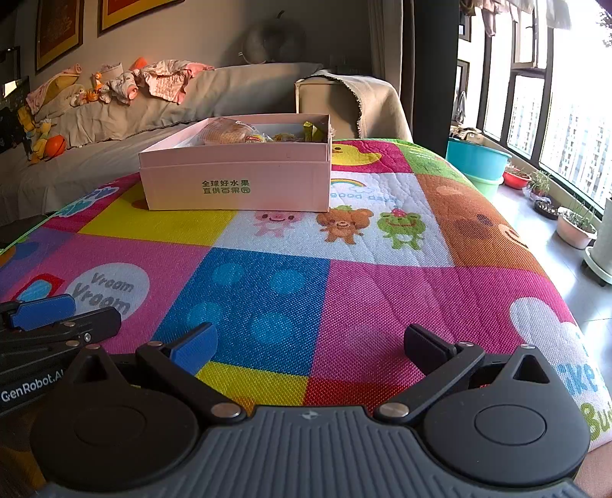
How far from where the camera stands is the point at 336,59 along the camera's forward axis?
3.781 feet

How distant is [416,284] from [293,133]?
0.302 meters

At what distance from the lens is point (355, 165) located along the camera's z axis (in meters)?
0.394

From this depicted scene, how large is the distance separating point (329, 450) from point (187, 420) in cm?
3.0

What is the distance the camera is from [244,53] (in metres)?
1.146

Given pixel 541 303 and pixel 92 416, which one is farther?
pixel 541 303

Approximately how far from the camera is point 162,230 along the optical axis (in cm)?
24.9

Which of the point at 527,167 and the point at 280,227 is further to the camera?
the point at 527,167

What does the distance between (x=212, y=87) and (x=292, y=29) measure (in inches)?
19.42

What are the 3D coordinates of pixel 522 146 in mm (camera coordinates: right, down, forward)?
(2185, -1139, 2158)

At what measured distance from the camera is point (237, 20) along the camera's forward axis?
43.21 inches

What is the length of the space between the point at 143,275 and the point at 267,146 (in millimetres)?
151

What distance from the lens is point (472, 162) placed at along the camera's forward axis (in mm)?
1110

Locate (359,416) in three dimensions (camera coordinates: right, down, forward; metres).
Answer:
(0.011, 0.034, 0.054)

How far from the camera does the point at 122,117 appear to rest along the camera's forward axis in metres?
1.212

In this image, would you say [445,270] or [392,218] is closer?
[445,270]

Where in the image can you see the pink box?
(237, 176)

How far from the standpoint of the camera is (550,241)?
1278 millimetres
